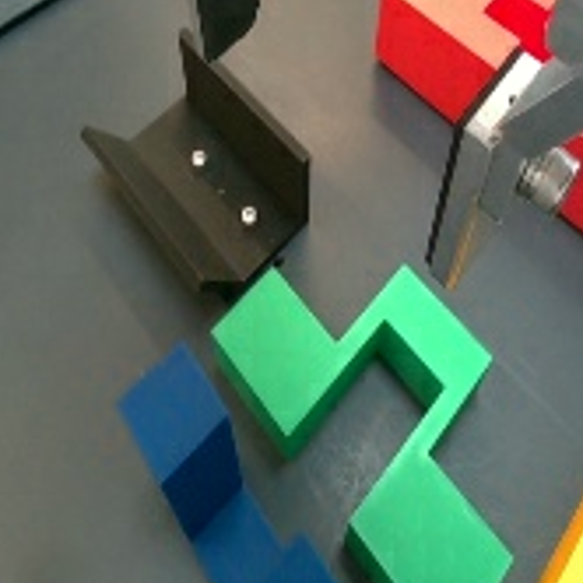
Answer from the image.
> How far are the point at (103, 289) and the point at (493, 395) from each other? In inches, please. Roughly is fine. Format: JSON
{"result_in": 9}
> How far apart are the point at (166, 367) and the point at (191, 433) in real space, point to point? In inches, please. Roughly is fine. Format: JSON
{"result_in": 1}
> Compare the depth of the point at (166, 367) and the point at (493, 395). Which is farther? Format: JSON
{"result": "point at (493, 395)"}
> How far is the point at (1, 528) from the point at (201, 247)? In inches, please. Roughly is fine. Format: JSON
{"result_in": 6}
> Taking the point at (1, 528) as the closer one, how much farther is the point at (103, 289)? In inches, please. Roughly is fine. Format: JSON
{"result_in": 2}
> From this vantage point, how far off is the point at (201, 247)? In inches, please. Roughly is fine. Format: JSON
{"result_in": 13}
